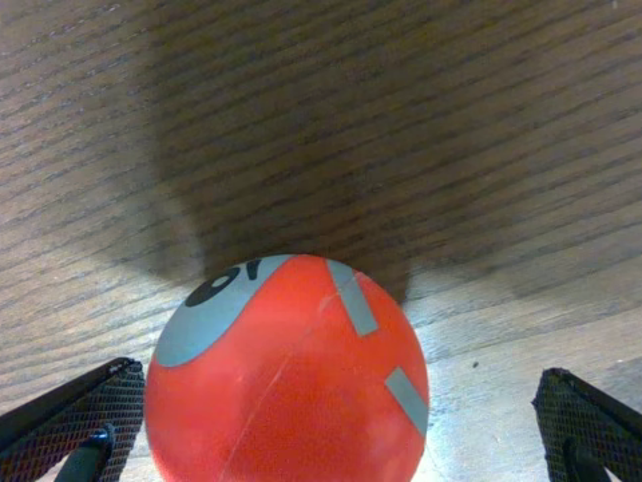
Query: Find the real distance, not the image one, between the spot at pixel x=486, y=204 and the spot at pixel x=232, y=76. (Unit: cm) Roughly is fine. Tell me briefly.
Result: Roughly 7 centimetres in a straight line.
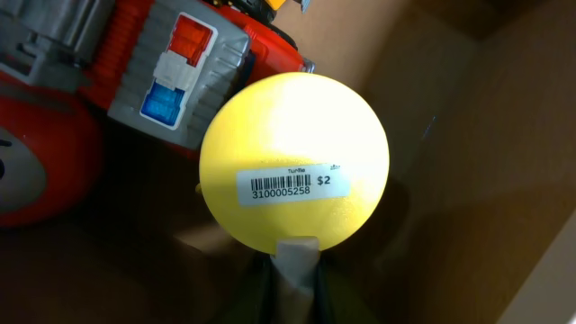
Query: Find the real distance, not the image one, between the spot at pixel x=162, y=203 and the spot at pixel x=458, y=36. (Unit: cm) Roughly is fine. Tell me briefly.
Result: Roughly 17 centimetres in a straight line.
